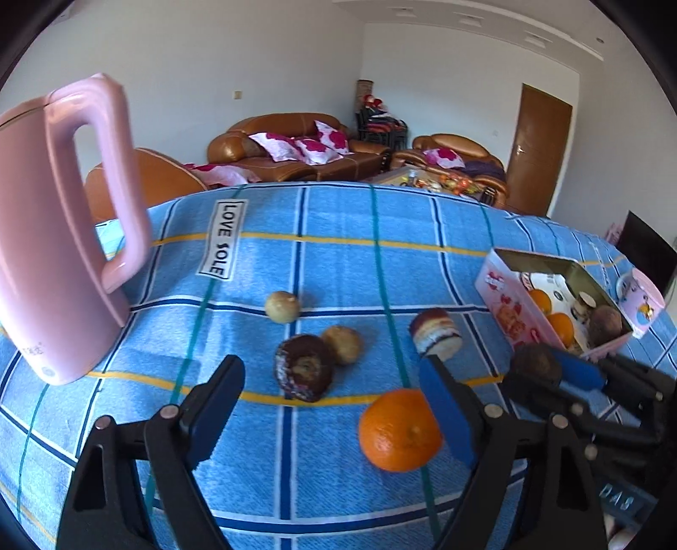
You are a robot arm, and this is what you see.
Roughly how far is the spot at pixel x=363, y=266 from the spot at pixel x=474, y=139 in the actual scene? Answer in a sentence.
From the spot at pixel x=363, y=266 to the spot at pixel x=474, y=139 it is 165.3 inches.
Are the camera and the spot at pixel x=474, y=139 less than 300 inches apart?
Yes.
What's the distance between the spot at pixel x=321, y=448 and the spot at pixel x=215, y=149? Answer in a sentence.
From the spot at pixel x=321, y=448 to the spot at pixel x=215, y=149 it is 94.8 inches.
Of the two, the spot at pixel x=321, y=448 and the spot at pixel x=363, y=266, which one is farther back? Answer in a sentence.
Comparing how far the spot at pixel x=321, y=448 and the spot at pixel x=363, y=266 are from the camera, the farther is the spot at pixel x=363, y=266.
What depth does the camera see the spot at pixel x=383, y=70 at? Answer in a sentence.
The scene depth at the spot at pixel x=383, y=70 is 119.9 inches.
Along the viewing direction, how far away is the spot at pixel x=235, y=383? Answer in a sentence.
The scene depth at the spot at pixel x=235, y=383 is 3.8 inches.
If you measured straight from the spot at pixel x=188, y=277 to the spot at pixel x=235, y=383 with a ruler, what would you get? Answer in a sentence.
Measured point to point, the spot at pixel x=188, y=277 and the spot at pixel x=235, y=383 are 6.3 inches apart.
